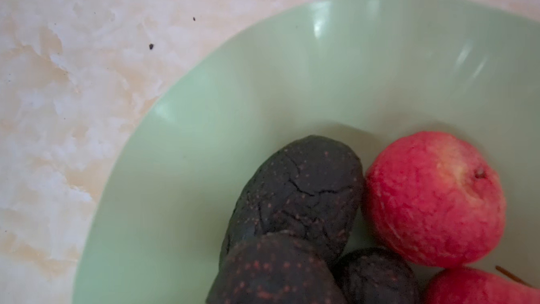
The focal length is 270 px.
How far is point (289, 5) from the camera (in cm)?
18.3
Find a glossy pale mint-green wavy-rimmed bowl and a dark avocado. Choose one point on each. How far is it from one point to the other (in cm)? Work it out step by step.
Glossy pale mint-green wavy-rimmed bowl: pixel (367, 68), depth ≈ 11.8 cm
Dark avocado: pixel (300, 196), depth ≈ 10.7 cm
Gap across the image ≈ 6.0 cm
Depth gap = 11.8 − 10.7 = 1.1 cm
Distance = √(gap across the image² + depth gap²) = √(6.0² + 1.1²) = 6.1 cm
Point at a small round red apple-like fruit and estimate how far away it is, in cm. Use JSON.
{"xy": [434, 201], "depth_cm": 10.4}
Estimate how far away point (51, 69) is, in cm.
19.3
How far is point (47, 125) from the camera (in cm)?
18.5
